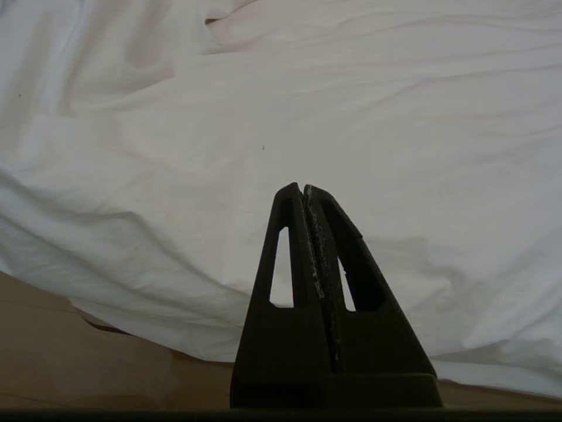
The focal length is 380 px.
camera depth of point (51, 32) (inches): 12.3
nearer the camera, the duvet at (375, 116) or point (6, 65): point (6, 65)
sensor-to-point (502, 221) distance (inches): 12.3
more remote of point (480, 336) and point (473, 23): point (473, 23)
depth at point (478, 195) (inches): 12.5
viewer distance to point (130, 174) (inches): 11.0
